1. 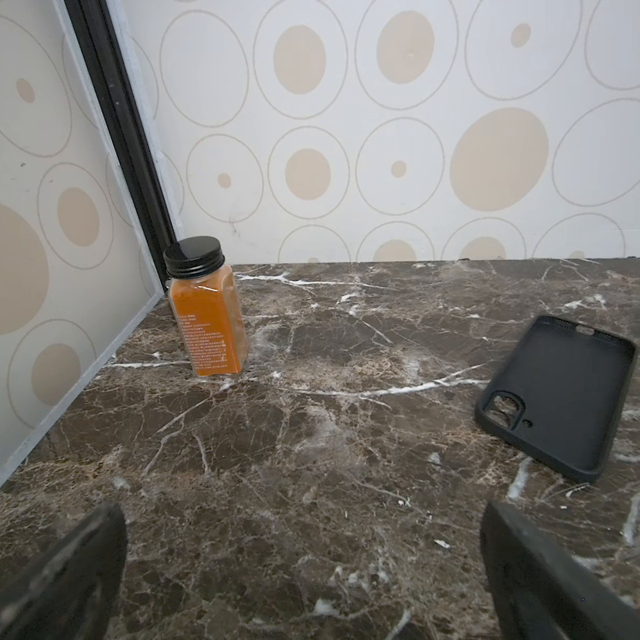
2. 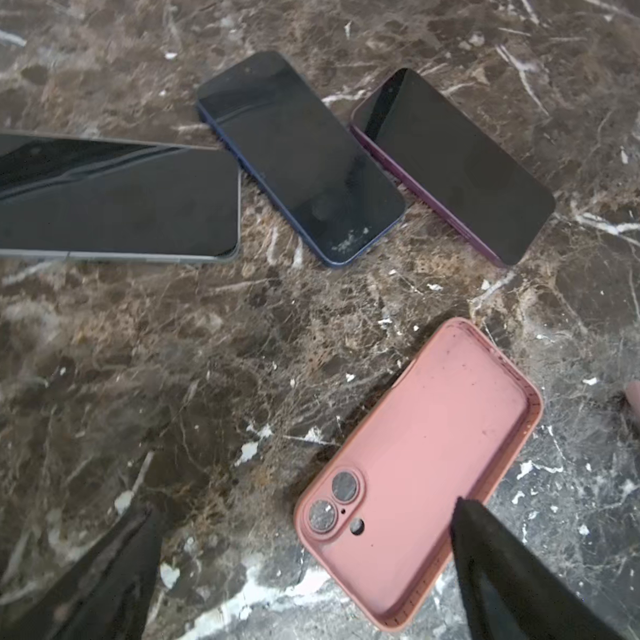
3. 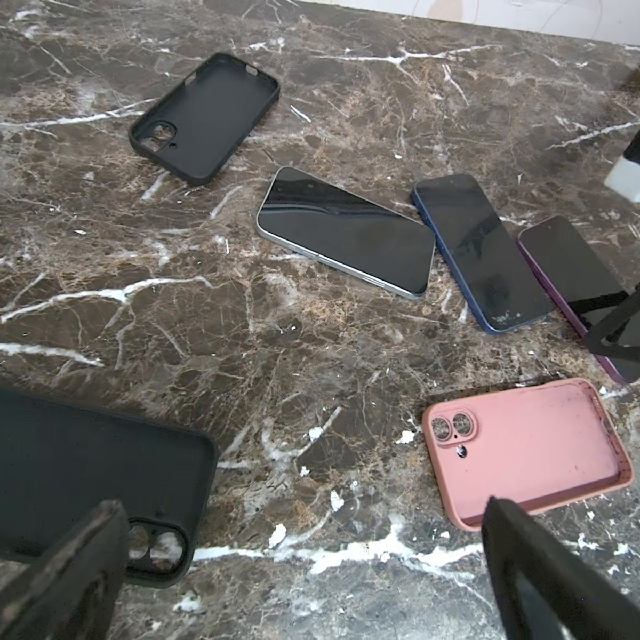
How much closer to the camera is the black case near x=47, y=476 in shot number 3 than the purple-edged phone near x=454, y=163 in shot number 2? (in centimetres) 5.5 cm.
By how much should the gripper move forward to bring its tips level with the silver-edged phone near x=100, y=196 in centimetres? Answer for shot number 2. 15.4 cm.
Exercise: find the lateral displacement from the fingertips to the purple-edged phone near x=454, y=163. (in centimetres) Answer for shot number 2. Right by 10.7 cm.
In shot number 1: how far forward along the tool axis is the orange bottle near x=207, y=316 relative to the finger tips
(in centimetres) 18.4 cm.
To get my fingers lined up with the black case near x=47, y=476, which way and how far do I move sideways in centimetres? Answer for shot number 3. Left by 13.7 cm.
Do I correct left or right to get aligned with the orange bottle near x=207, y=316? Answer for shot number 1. Left.
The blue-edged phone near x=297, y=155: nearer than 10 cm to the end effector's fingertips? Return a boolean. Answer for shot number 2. False
